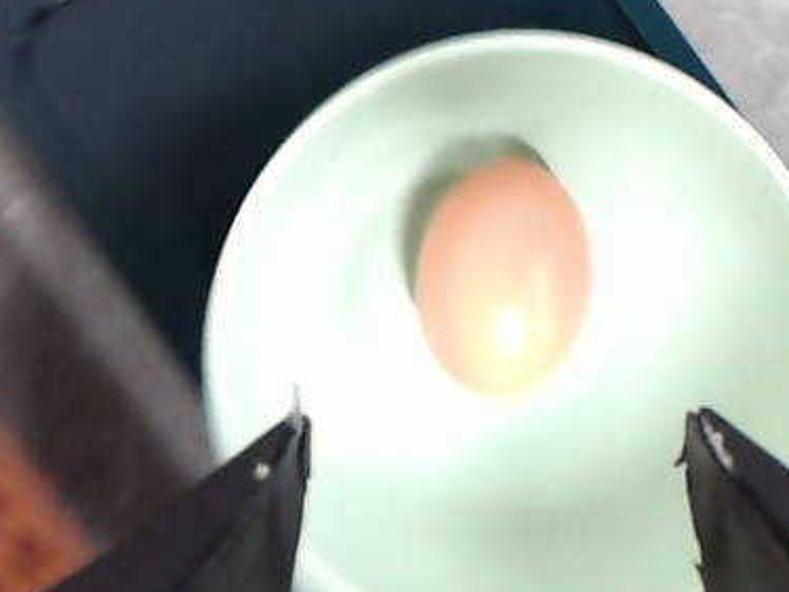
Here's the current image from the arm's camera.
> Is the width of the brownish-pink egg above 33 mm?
yes
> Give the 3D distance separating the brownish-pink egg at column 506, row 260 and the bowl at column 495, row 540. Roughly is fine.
69 mm
